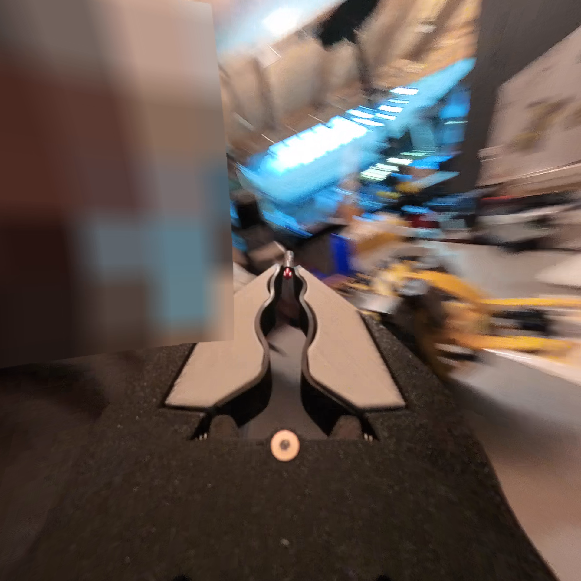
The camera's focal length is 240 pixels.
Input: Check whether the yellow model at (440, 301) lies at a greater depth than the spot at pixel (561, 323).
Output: No
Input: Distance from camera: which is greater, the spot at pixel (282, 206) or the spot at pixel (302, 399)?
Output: The spot at pixel (282, 206)
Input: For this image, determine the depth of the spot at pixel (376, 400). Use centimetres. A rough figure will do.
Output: 7 centimeters
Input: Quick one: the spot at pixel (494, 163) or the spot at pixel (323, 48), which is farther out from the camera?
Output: The spot at pixel (323, 48)
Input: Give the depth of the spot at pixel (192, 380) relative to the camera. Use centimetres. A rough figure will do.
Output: 7 centimeters
